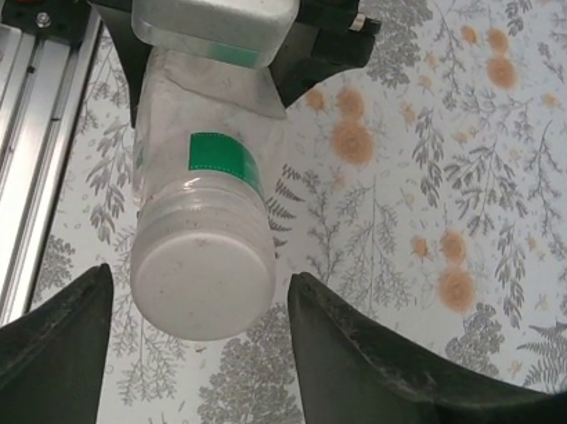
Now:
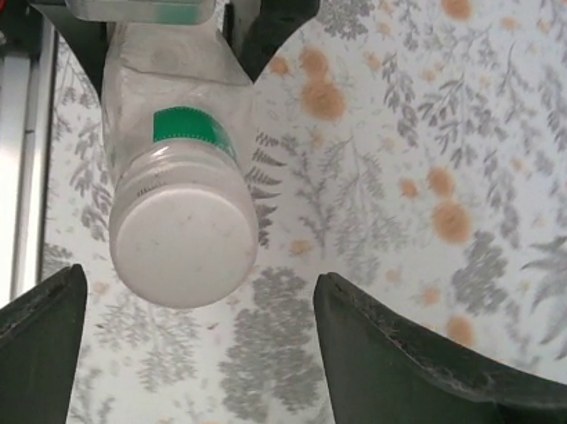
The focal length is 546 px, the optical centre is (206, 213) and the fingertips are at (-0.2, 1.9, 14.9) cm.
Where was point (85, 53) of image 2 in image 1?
[127, 52]
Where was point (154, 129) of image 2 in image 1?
[189, 155]
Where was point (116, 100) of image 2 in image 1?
[153, 112]
